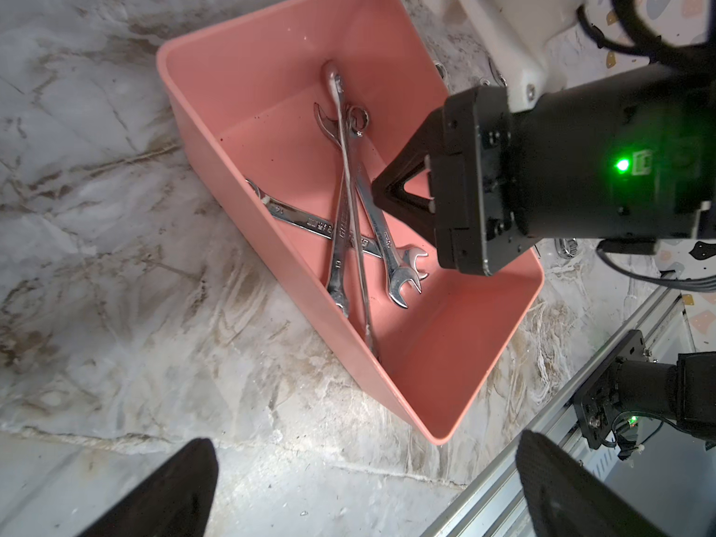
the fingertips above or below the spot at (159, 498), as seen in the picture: above
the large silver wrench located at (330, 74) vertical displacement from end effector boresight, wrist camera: 0.11 meters up
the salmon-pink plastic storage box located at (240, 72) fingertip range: 0.19 meters
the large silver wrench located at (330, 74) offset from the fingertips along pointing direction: 0.22 meters
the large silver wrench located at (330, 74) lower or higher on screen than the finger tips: higher
